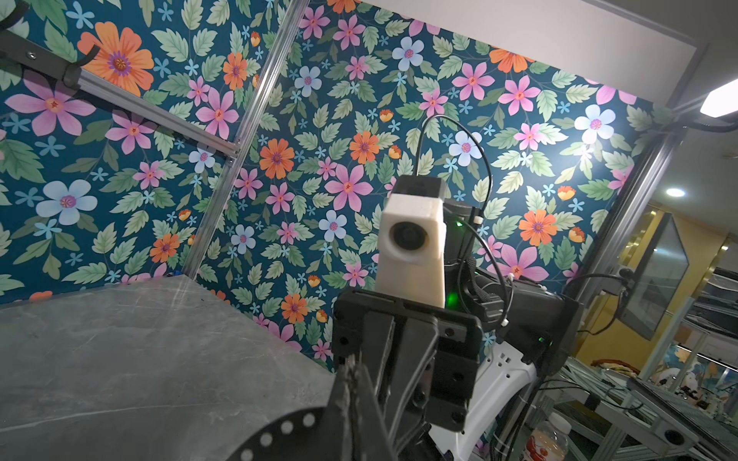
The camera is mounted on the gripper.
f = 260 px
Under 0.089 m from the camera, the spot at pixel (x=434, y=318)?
no
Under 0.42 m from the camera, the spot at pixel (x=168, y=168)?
no
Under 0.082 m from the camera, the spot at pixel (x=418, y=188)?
no
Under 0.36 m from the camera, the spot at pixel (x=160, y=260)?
no
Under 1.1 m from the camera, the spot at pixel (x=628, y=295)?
yes
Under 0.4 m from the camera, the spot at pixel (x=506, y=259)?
no
